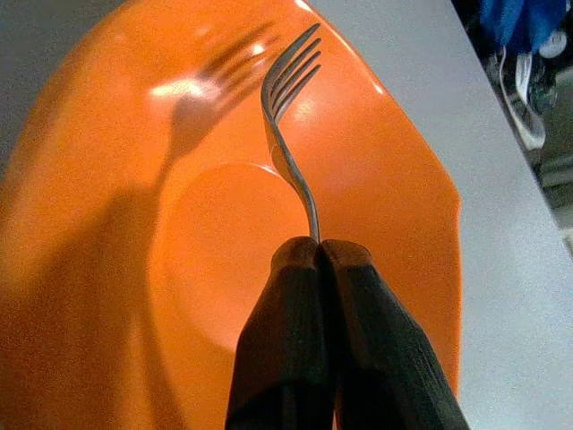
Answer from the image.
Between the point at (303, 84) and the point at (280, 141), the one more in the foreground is the point at (280, 141).
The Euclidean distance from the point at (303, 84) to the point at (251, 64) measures 2.6 centimetres.
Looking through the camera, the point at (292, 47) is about 15.2 centimetres away.
